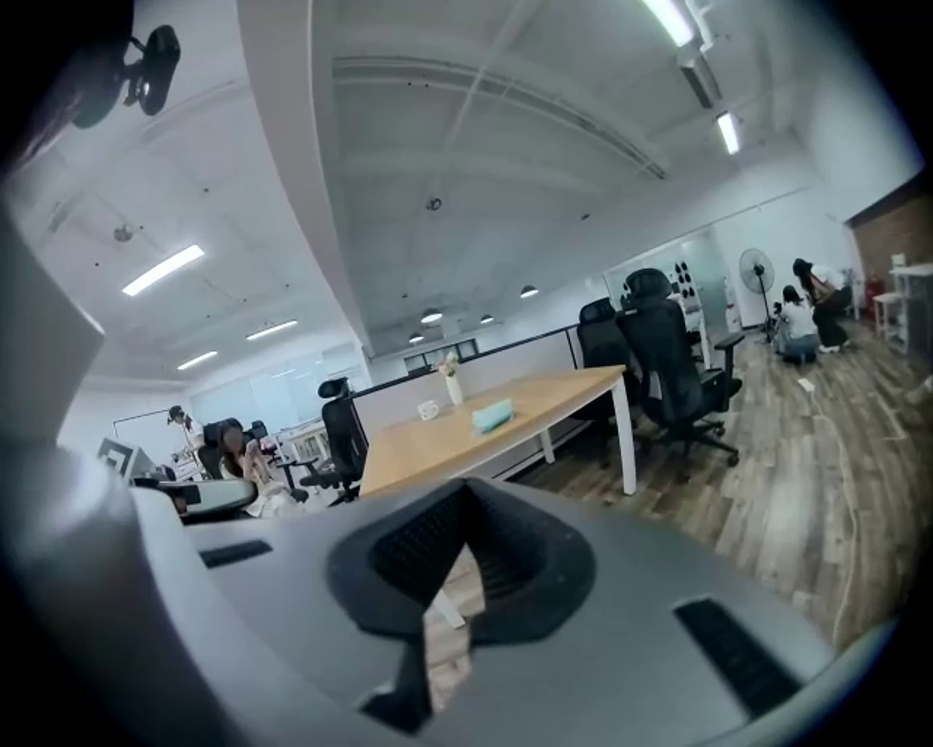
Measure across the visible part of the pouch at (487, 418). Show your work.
True size ~ 14.6 cm
Opposite edges: (474, 424), (512, 409)
Apparent size = sqrt((512 - 474)**2 + (424 - 409)**2) = 41 px
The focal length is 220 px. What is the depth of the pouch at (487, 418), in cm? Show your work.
Distance = focal length * true size / apparent size = 220 * 14.6 / 41 = 78.3 cm
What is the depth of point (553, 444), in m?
1.730
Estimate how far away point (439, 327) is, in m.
7.565
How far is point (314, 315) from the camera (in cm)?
471.0
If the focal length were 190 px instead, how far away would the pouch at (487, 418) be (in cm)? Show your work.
Distance = focal length * true size / apparent size = 190 * 14.6 / 41 = 67.7 cm
